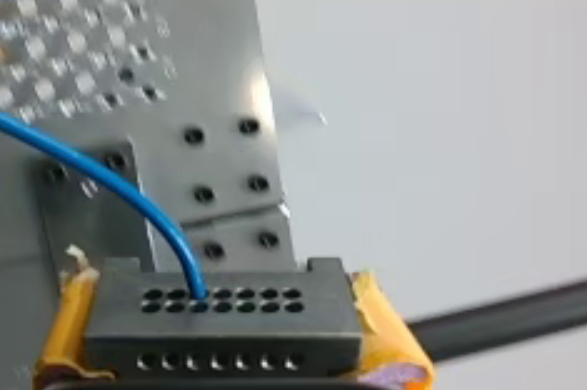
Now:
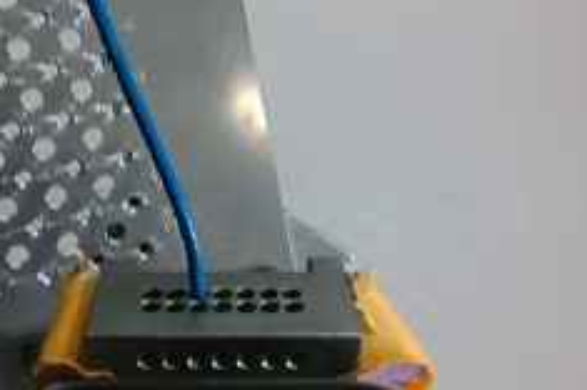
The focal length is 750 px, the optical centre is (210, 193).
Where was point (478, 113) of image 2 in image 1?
[442, 11]
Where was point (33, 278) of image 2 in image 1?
[57, 110]
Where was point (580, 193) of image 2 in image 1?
[530, 89]
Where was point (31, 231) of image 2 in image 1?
[57, 70]
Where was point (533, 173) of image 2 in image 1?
[488, 68]
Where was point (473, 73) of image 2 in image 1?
out of view
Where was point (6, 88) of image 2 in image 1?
out of view
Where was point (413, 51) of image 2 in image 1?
out of view
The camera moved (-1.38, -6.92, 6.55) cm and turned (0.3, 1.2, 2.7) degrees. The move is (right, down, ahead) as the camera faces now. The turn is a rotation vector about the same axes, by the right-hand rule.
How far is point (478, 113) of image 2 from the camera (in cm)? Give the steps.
Match in image 1: (442, 11)
Lens distortion: small
Without the rotation = (442, 11) rotated by (-0.3, -1.2, -2.7) degrees = (416, 6)
Disparity in y = 6 − 113 = -107 px
Pixels from centre = 6 − 193 = -187 px
Depth = (focal length × move down − pixels from centre × move ahead) ÷ disparity = (750 × (-6.92) − (-187) × 6.55) ÷ (-107) = (-5190 − (-1224.85)) ÷ (-107) = -3965.15 ÷ (-107) = 37.1 cm
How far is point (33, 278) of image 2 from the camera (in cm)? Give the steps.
Match in image 1: (57, 110)
Lens distortion: small
Without the rotation = (57, 110) rotated by (-0.3, -1.2, -2.7) degrees = (37, 121)
Disparity in y = 121 − 278 = -157 px
Pixels from centre = 121 − 193 = -72 px
Depth = (focal length × move down − pixels from centre × move ahead) ÷ disparity = (750 × (-6.92) − (-72) × 6.55) ÷ (-157) = (-5190 − (-471.6)) ÷ (-157) = -4718.4 ÷ (-157) = 30.1 cm
